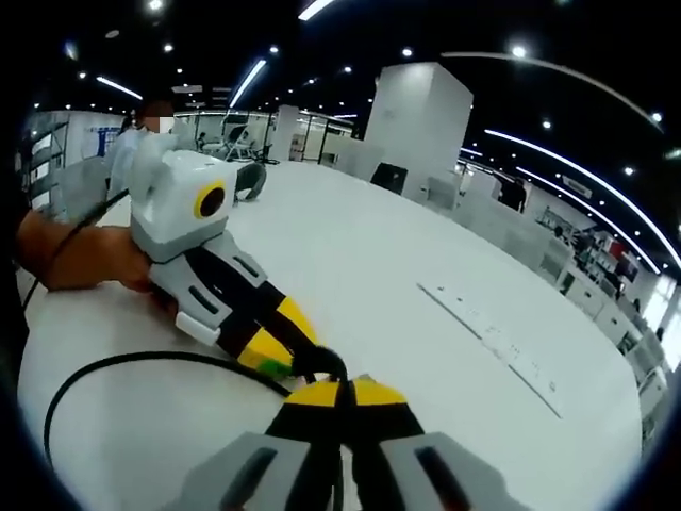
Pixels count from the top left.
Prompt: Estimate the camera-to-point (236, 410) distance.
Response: 12.0 cm.

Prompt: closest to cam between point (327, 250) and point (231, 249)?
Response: Point (231, 249).

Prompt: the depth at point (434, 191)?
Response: 228.0 cm.

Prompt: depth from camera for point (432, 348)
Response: 21.4 cm.

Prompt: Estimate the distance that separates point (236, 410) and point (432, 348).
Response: 19.3 cm.

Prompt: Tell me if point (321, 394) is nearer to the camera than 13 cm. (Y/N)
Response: Y.

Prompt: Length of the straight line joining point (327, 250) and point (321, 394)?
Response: 28.3 cm.

